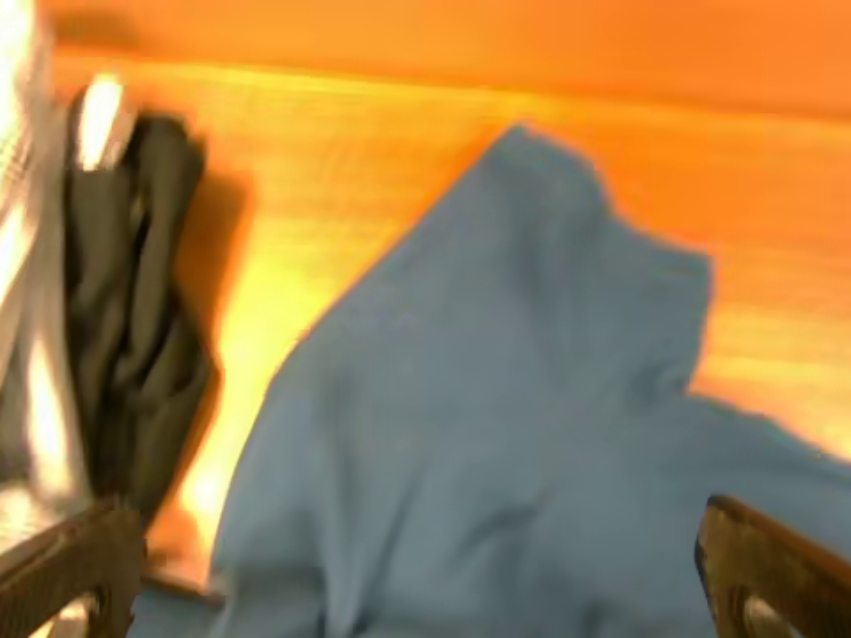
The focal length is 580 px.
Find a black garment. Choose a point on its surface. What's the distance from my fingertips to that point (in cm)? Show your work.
Where the fingertips would meet: at (418, 524), depth ≈ 9.5 cm
Black garment: at (137, 355), depth ≈ 27.3 cm
Ahead = object depth - fingertip depth = 27.3 - 9.5 = 17.8 cm
Right of the fingertips ≈ -13.6 cm
Down from the fingertips ≈ -1.7 cm
Total distance = sqrt(ahead^2 + right^2 + down^2) = sqrt(17.8^2 + (-13.6)^2 + (-1.7)^2) = 22.5 cm
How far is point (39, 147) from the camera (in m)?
0.267
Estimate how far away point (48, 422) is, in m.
0.242
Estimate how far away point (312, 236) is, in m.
0.327
